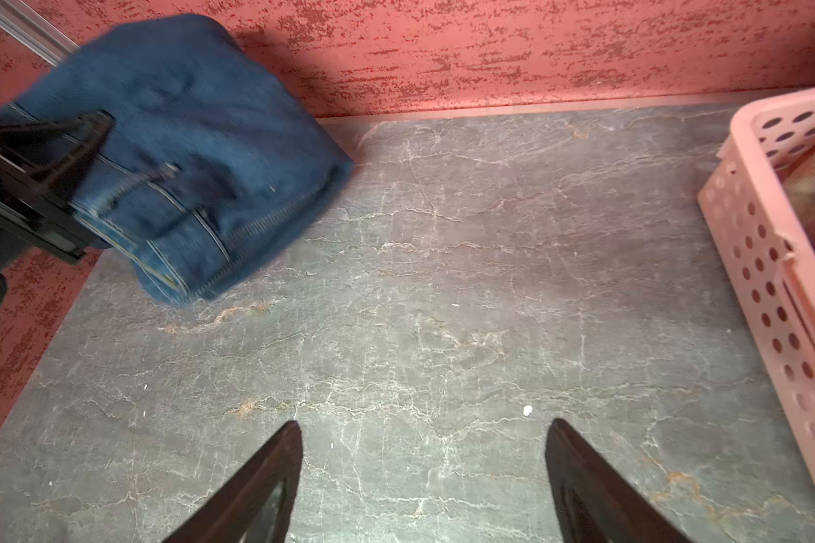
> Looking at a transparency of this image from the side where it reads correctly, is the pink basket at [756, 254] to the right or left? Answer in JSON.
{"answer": "right"}
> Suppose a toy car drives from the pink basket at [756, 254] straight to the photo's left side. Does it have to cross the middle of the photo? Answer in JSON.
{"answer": "yes"}
